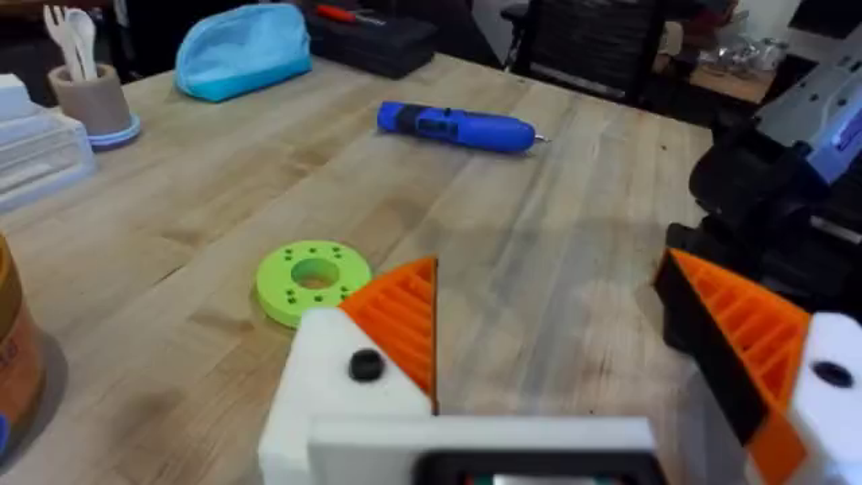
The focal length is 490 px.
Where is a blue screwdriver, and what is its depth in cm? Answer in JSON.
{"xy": [477, 130], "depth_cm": 61.6}
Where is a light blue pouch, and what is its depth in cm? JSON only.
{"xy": [244, 49], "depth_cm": 66.4}
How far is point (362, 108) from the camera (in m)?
0.697
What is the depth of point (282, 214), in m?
0.470
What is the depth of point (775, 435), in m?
0.105
